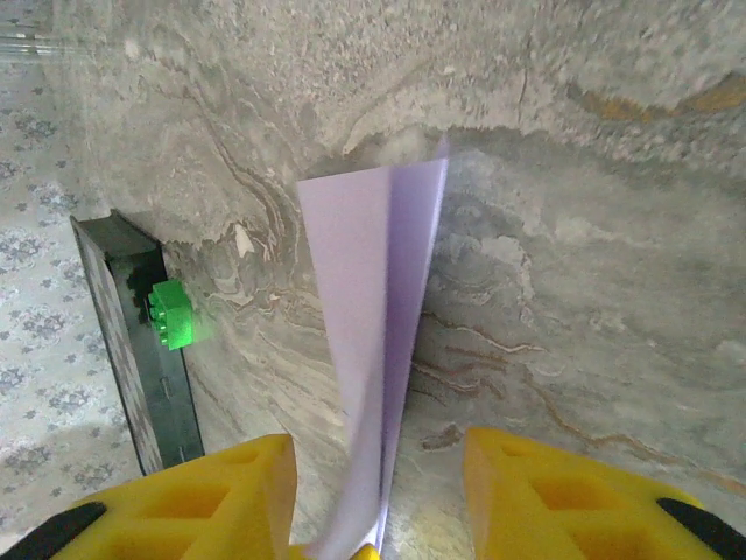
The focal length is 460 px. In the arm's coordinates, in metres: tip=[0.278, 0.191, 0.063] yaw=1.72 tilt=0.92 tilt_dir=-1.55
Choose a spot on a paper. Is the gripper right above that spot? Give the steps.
Paper: at (373, 280)
Spot straight below the gripper: (521, 374)
Gap right in the picture ≈ -0.058 m
Gap up in the picture ≈ 0.012 m
Picture right, in the arm's axes = (cos(yaw), sin(yaw)) = (cos(1.72), sin(1.72)) = (-0.149, 0.989)
Picture up, in the arm's axes = (-sin(yaw), cos(yaw)) = (-0.989, -0.149)
Move = gap right * picture right + gap up * picture up = -0.058 * (-0.149, 0.989) + 0.012 * (-0.989, -0.149) = (-0.003, -0.059) m
Goal = tip + move = (0.278, 0.191) + (-0.003, -0.059) = (0.275, 0.132) m
Distance to move = sqrt((-0.003)^2 + (-0.059)^2) = 0.059 m
Lined up (within 0.02 m)? 0.059 >= 0.02, so no
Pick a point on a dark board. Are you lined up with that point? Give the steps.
Dark board: at (128, 338)
Spot straight below the gripper: (521, 374)
Gap right in the picture ≈ -0.351 m
Gap up in the picture ≈ -0.108 m, ignoring height (the point only appears above the landing spot because of the viewpoint)
Picture right, in the arm's axes = (cos(yaw), sin(yaw)) = (cos(1.72), sin(1.72)) = (-0.149, 0.989)
Picture up, in the arm's axes = (-sin(yaw), cos(yaw)) = (-0.989, -0.149)
Move = gap right * picture right + gap up * picture up = -0.351 * (-0.149, 0.989) + (-0.108) * (-0.989, -0.149) = (0.159, -0.331) m
Goal = tip + move = (0.278, 0.191) + (0.159, -0.331) = (0.437, -0.140) m
Distance to move = sqrt(0.159^2 + (-0.331)^2) = 0.367 m
Lined up (within 0.02 m)? 0.367 >= 0.02, so no
